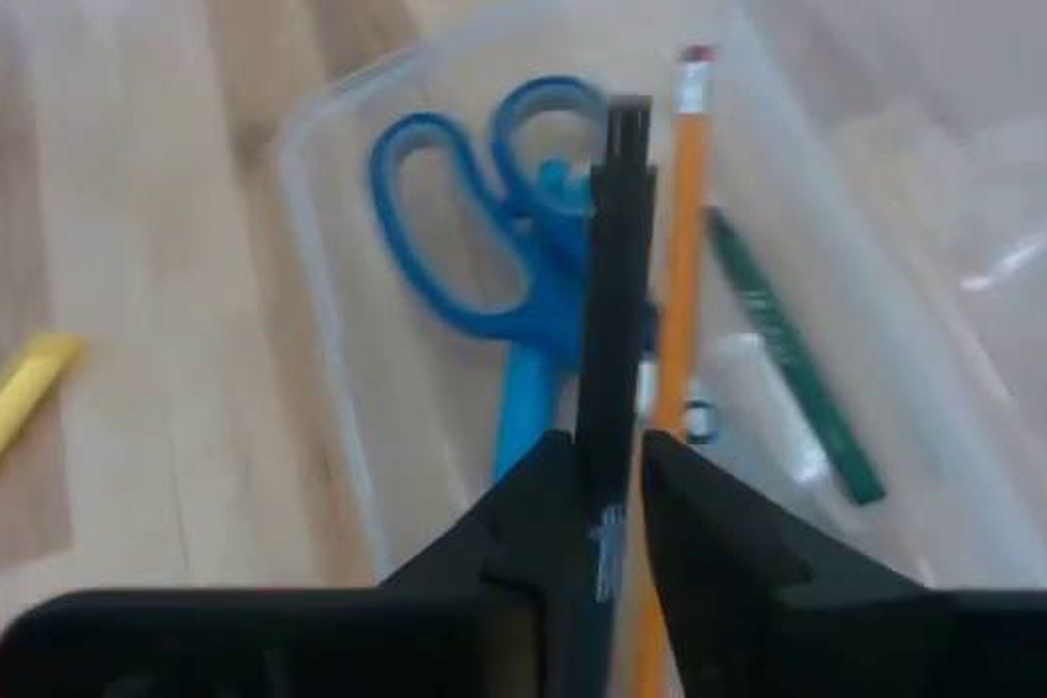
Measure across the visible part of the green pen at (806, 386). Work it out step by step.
Actual span ~ 8.9 cm
Endpoints: (711, 208), (869, 502)
Apparent span = sqrt((869 - 711)**2 + (502 - 208)**2) = 334 px
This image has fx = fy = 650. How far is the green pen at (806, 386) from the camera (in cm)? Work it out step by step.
Distance = focal length * actual span / apparent span = 650 * 8.9 / 334 = 17.3 cm
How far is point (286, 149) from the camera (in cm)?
23.3
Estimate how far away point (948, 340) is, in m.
0.165
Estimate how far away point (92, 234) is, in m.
0.247
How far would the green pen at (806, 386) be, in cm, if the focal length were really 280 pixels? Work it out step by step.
Distance = focal length * actual span / apparent span = 280 * 8.9 / 334 = 7.5 cm
